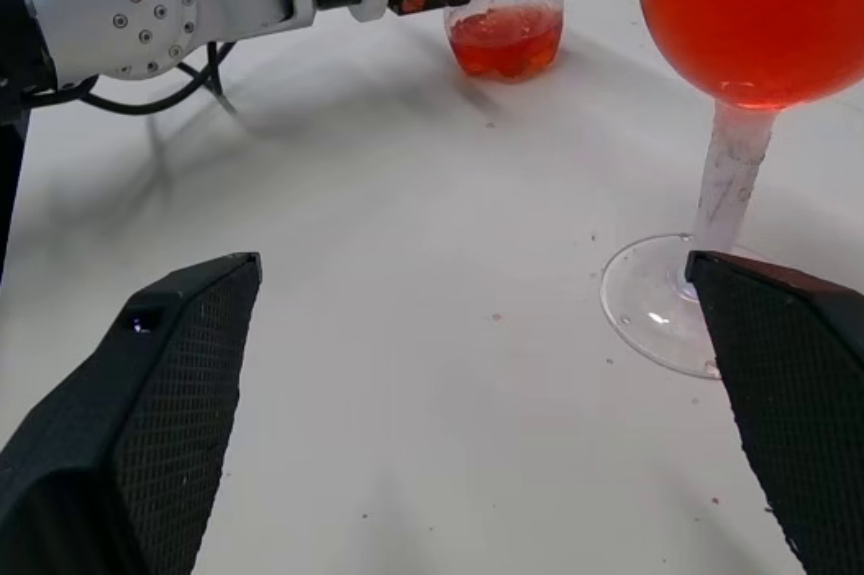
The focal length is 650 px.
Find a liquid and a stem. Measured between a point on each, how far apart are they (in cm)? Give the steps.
Liquid: at (505, 45), depth: about 36.7 cm
Stem: at (741, 131), depth: about 18.1 cm
Offset in the image plane: about 8.2 cm
Depth offset = 36.7 - 18.1 = 18.6 cm
Straight-line distance = sqrt(offset in the image plane^2 + depth offset^2) = sqrt(8.2^2 + 18.6^2) = 20.3 cm
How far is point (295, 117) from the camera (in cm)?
36.7
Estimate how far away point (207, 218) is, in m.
0.30
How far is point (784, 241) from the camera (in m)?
0.25
